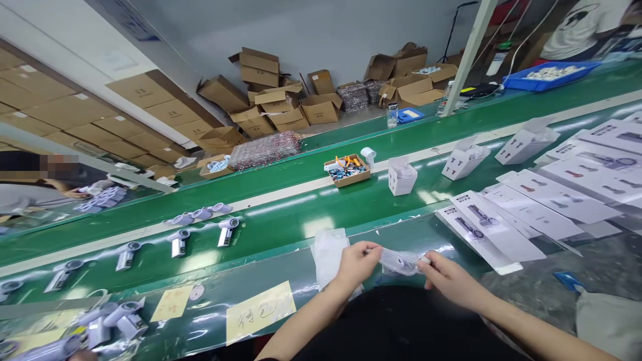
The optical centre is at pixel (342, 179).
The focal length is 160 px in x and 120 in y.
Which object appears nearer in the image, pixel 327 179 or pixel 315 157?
pixel 327 179

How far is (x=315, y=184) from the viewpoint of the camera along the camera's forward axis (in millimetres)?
867

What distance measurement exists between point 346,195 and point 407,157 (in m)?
0.39

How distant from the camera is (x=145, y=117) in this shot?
2.13 metres

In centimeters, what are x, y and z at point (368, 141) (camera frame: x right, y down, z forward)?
(20.5, -39.7, 123.3)

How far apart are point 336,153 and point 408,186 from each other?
67.2 cm

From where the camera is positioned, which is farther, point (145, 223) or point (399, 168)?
point (145, 223)

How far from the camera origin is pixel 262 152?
41.46 inches

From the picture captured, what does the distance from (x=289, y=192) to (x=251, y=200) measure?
213mm

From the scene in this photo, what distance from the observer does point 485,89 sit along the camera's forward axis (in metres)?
1.12

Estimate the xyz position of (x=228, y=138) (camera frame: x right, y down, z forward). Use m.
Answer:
(-1.596, -0.771, 2.197)

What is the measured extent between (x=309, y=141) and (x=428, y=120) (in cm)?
88.4

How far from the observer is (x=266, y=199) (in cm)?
86.3

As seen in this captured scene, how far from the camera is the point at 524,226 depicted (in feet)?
1.48

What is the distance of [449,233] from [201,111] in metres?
3.87

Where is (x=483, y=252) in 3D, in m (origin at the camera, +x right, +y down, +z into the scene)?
(0.418, 0.282, 0.464)

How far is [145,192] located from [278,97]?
2194 millimetres

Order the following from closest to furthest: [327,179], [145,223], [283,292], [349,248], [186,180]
[349,248] → [283,292] → [327,179] → [145,223] → [186,180]

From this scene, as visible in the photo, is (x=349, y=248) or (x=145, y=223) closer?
(x=349, y=248)

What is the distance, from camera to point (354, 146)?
1183 mm

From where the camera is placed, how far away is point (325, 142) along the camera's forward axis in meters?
1.13

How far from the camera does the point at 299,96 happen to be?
9.168 ft

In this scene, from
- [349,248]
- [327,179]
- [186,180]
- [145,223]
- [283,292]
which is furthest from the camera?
[186,180]
